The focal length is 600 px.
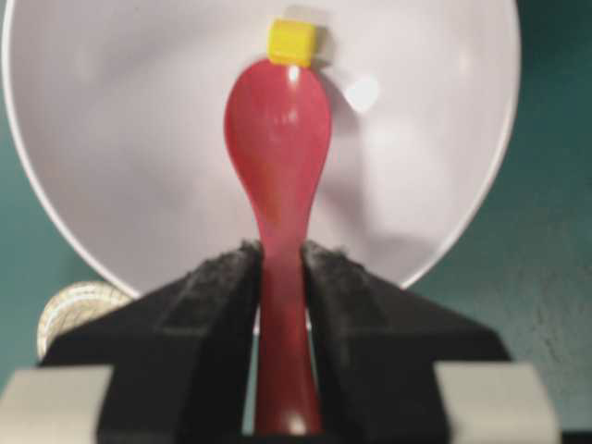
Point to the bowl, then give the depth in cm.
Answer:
(119,149), 21.1 cm

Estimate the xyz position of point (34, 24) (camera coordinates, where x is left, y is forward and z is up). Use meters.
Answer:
(0.081, 0.188, 0.065)

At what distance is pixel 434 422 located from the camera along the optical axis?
0.07 meters

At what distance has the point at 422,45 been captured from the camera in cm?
19.2

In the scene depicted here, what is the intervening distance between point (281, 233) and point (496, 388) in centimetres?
9.7

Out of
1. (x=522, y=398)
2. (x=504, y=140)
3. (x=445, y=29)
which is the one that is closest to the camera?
(x=522, y=398)

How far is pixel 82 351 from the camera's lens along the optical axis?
8.1cm

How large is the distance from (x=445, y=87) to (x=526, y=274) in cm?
8.9

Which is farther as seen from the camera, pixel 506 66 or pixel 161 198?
pixel 161 198

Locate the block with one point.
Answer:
(292, 41)

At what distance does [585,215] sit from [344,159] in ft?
0.30

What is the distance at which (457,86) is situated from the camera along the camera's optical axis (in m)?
0.18

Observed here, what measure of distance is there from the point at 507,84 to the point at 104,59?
5.22 inches

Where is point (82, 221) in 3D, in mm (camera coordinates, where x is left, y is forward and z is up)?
(68, 195, 3)

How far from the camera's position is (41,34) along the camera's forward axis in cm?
19.0

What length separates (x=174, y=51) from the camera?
0.718 ft

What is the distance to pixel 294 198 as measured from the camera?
6.76 inches

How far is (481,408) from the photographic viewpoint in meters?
0.07

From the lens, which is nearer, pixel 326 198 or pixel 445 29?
pixel 445 29
